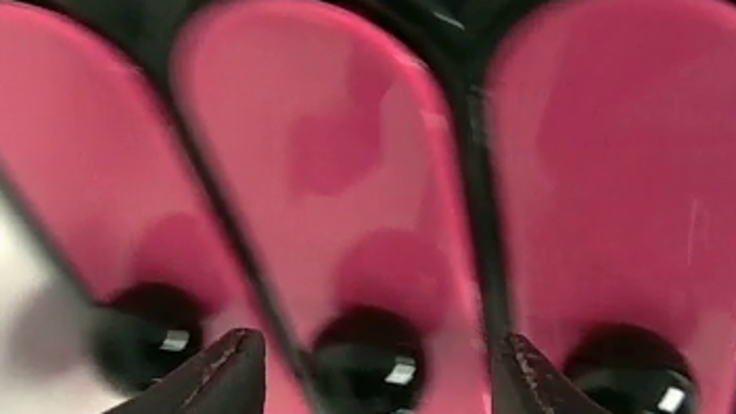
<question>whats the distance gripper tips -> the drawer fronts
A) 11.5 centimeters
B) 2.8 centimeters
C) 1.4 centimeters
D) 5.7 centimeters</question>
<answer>D) 5.7 centimeters</answer>
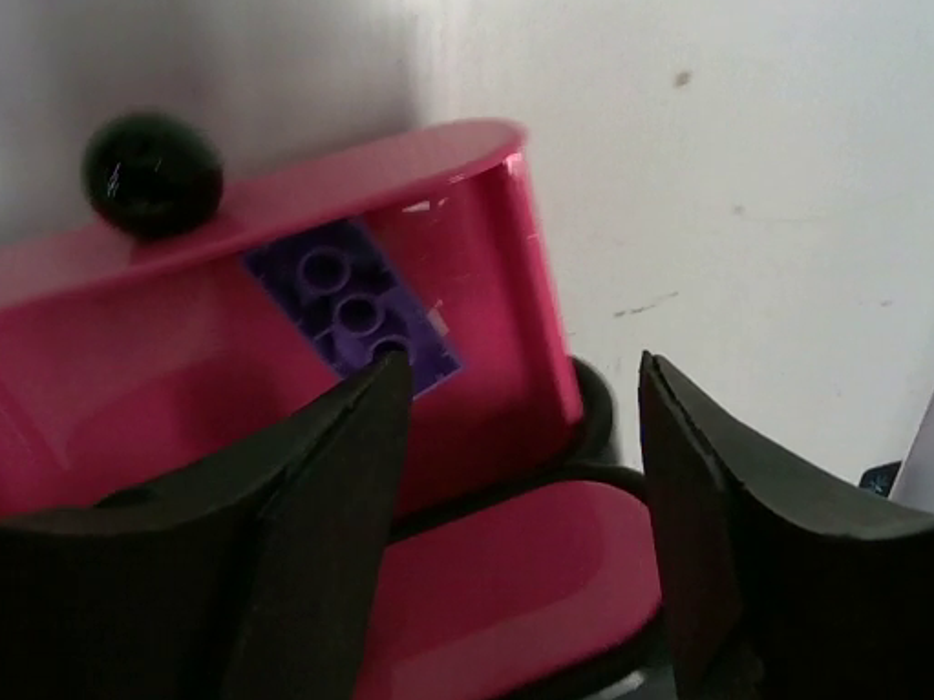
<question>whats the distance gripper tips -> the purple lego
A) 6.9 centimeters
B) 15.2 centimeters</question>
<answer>A) 6.9 centimeters</answer>
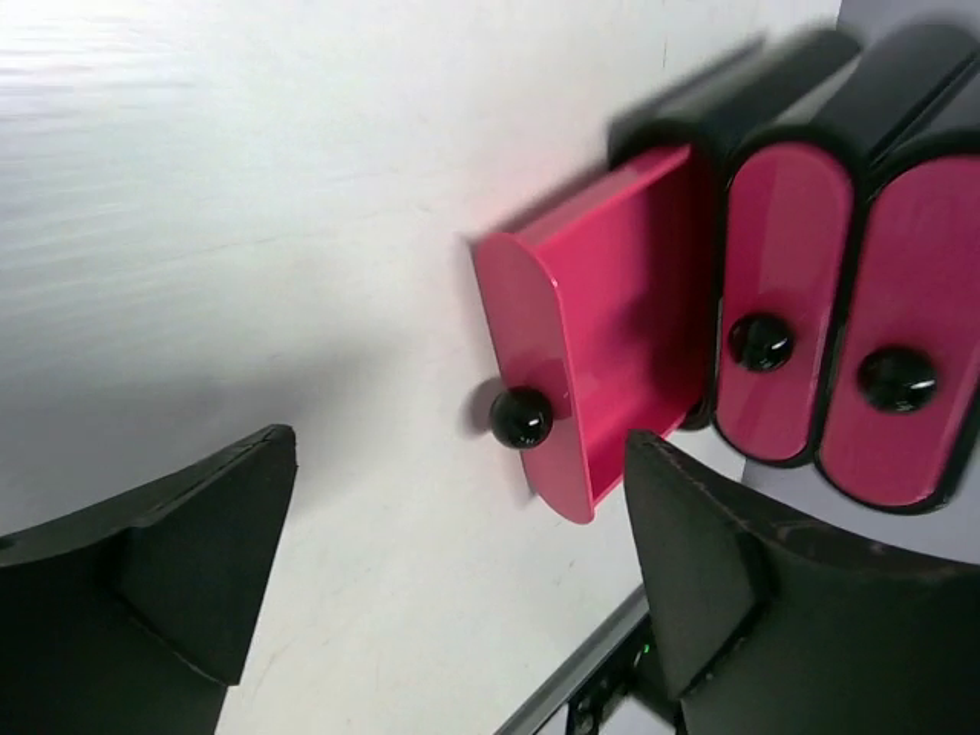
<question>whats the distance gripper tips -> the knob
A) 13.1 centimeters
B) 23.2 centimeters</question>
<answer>A) 13.1 centimeters</answer>
